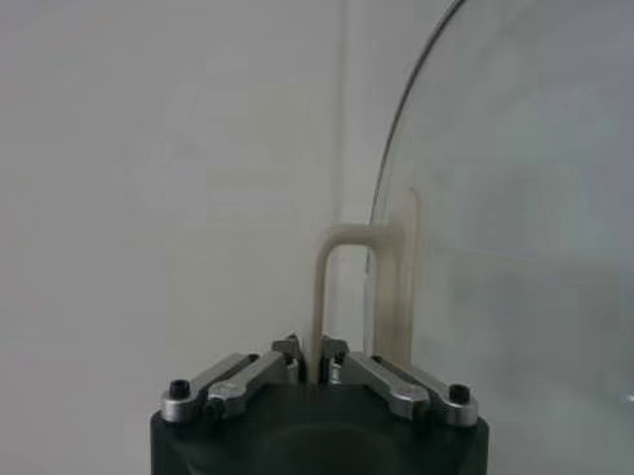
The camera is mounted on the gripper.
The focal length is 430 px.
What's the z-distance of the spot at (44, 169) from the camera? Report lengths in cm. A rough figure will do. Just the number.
50
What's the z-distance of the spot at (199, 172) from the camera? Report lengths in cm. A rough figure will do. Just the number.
54
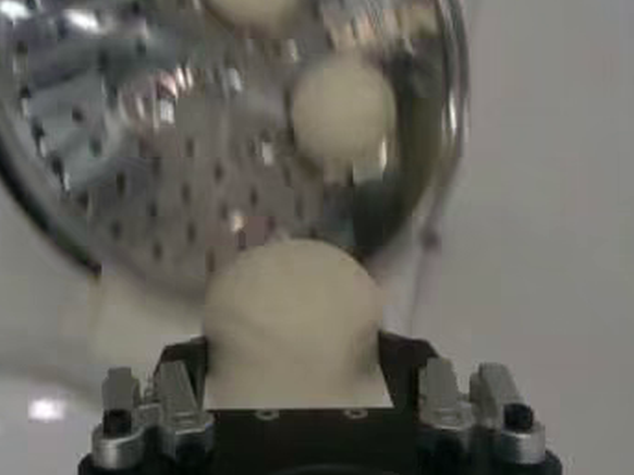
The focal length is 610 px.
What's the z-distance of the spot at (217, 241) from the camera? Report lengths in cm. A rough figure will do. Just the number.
37
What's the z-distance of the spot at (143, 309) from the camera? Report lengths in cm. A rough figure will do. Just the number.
31
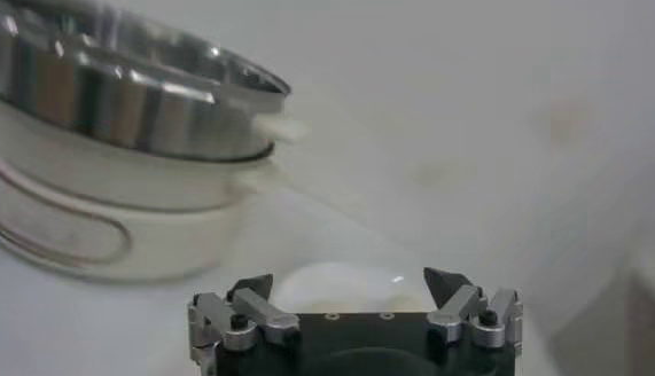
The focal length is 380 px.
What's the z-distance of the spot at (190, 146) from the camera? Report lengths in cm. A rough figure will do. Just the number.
33
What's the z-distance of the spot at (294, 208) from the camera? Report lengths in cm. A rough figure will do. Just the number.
70
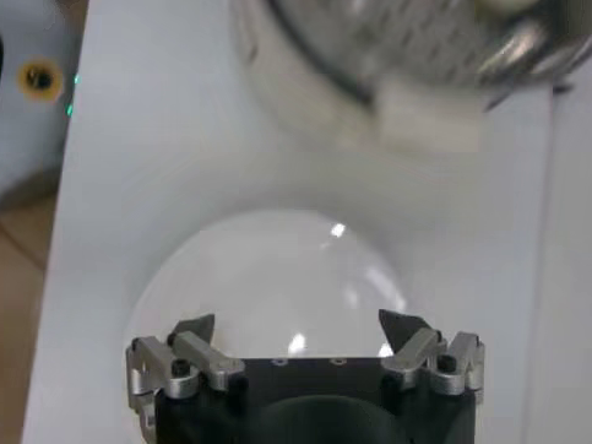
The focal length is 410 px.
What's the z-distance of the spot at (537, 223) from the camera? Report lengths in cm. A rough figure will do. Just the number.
56
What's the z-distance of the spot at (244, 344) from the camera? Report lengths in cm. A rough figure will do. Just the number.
43
